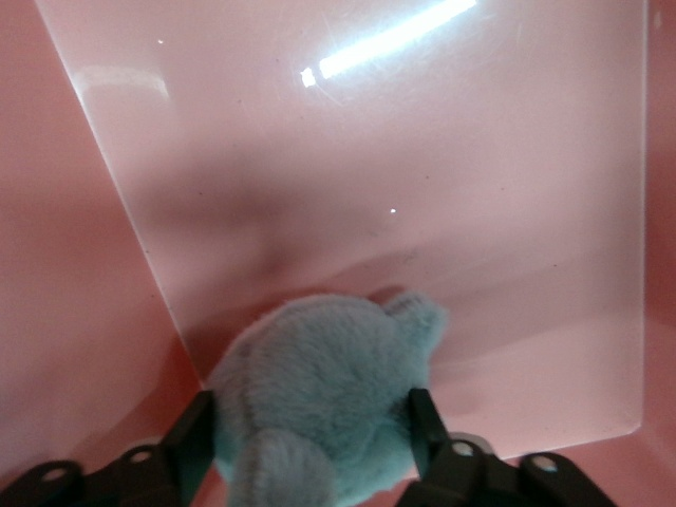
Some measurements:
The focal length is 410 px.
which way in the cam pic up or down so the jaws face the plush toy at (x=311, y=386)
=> Up
